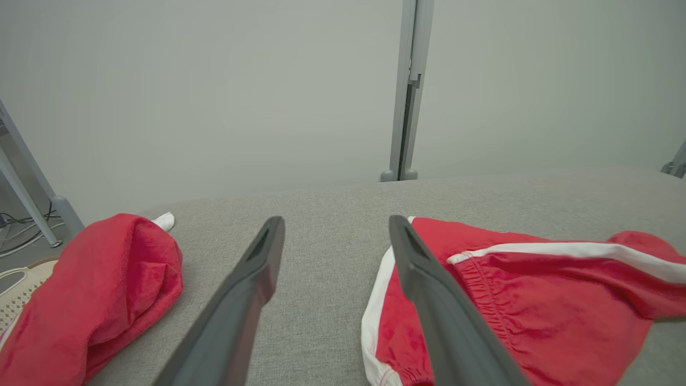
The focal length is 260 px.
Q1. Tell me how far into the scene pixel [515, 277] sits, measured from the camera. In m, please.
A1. ~0.216 metres.

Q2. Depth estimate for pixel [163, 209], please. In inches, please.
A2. ~16.8 inches.

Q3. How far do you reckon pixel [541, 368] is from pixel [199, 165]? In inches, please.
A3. ~31.5 inches.

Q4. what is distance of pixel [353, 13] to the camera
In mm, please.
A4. ~580 millimetres.

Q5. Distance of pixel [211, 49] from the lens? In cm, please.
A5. ~58.4 centimetres.

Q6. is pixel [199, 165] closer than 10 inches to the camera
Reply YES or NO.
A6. NO.

